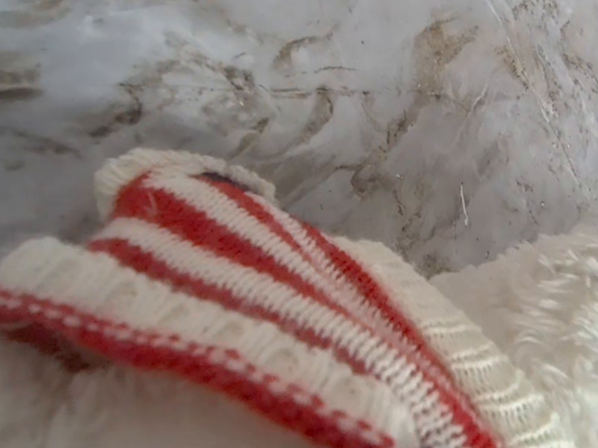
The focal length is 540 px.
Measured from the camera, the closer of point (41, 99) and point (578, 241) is point (578, 241).
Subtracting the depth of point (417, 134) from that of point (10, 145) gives -87mm.
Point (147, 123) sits 173mm from the camera.
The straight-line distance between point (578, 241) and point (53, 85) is 147mm.
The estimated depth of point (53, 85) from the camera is 160mm.
